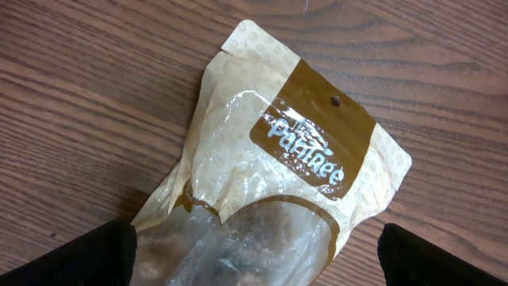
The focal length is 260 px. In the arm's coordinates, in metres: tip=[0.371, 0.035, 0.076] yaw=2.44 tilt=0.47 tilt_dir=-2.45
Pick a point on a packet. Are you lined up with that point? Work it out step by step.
Packet: pixel (291, 168)
Spot straight below the gripper: (244, 202)
Error right in the picture ≈ 0.028 m
Error up in the picture ≈ 0.020 m
Picture right, in the arm's axes = (cos(yaw), sin(yaw)) = (cos(2.44), sin(2.44)) = (-0.764, 0.645)
Picture up, in the arm's axes = (-sin(yaw), cos(yaw)) = (-0.645, -0.764)
Move = error right * picture right + error up * picture up = 0.028 * (-0.764, 0.645) + 0.020 * (-0.645, -0.764) = (-0.034, 0.003) m
Goal = tip + move = (0.371, 0.035) + (-0.034, 0.003) = (0.337, 0.038) m
Distance to move = sqrt((-0.034)^2 + 0.003^2) = 0.034 m
Lined up (within 0.02 m)? 0.034 >= 0.02, so no
